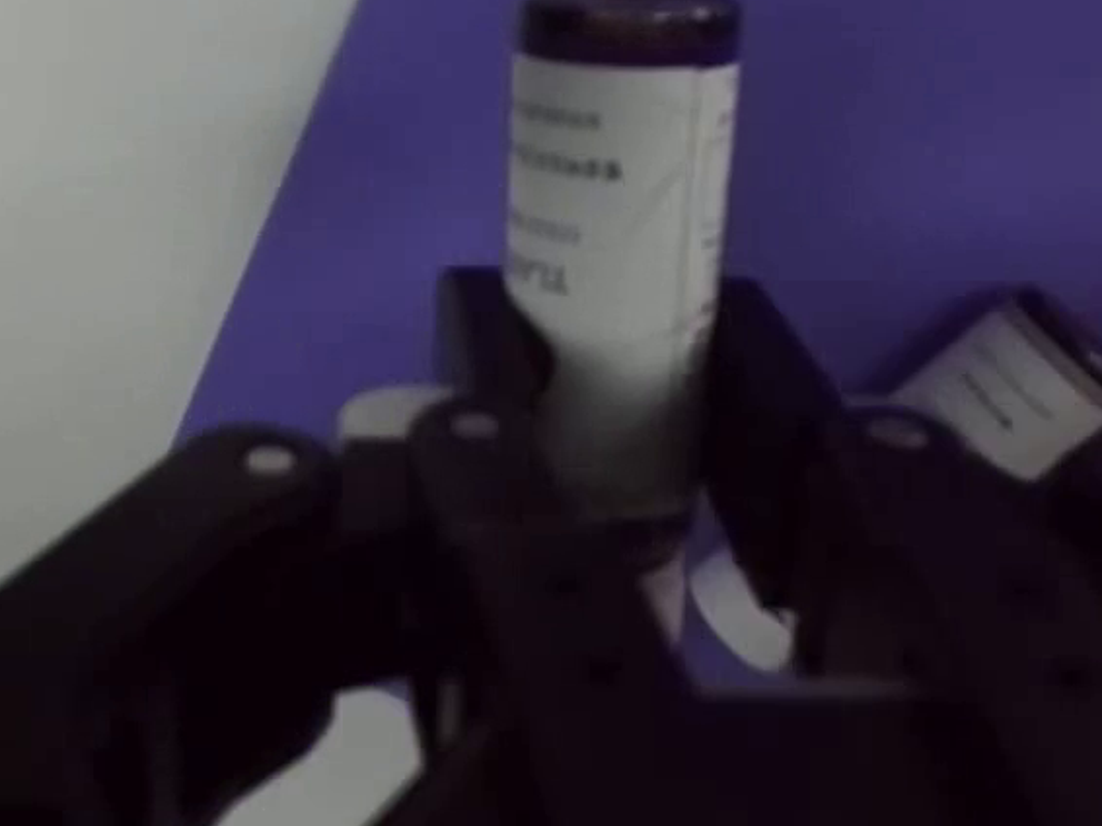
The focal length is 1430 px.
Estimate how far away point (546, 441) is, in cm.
15.9
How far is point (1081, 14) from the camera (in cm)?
21.9
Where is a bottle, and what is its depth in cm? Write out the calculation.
Pixel: (622, 186)
Edge pixels: (507, 240), (722, 260)
Size in pixels = sqrt((722 - 507)^2 + (260 - 240)^2) = 216 px
Actual size: about 2.3 cm
Distance = focal length * actual size / size in pixels = 1430 * 2.3 / 216 = 15.2 cm
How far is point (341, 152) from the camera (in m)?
0.241
